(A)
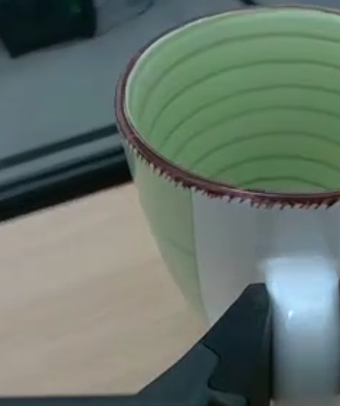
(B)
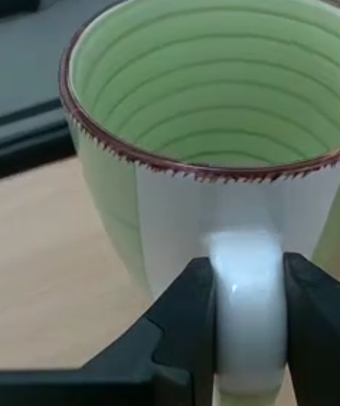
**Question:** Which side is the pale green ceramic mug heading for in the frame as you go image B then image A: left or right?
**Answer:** right

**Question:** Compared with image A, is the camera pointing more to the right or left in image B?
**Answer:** right

